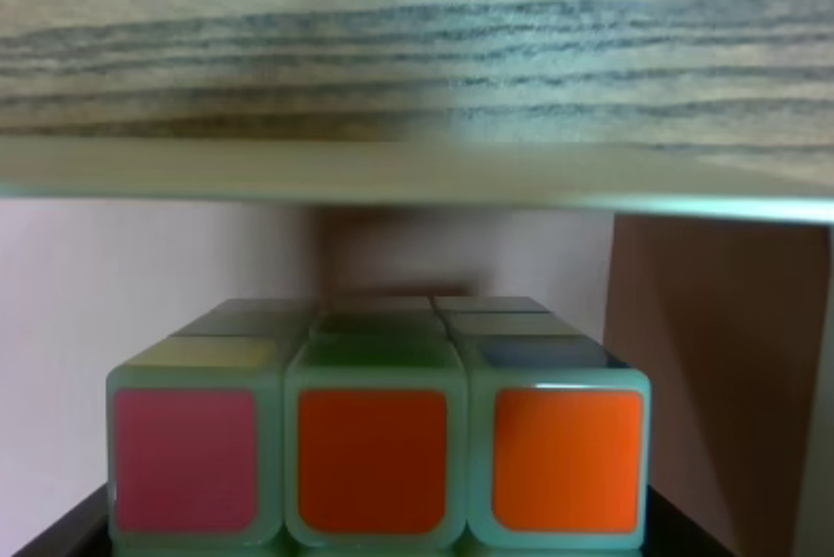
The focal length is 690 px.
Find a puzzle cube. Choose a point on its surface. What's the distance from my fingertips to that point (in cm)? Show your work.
Where the fingertips would meet: pixel (369, 502), depth ≈ 9.5 cm
Puzzle cube: pixel (195, 392), depth ≈ 6.8 cm
Ahead = object depth − fingertip depth = 6.8 − 9.5 = -2.7 cm
Right of the fingertips ≈ -1.7 cm
Down from the fingertips ≈ -2.1 cm
Total distance = √(ahead² + right² + down²) = √((-2.7)² + (-1.7)² + (-2.1)²) = 3.8 cm
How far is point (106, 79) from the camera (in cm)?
15.2
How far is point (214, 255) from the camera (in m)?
0.16
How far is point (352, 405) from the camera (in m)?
0.07
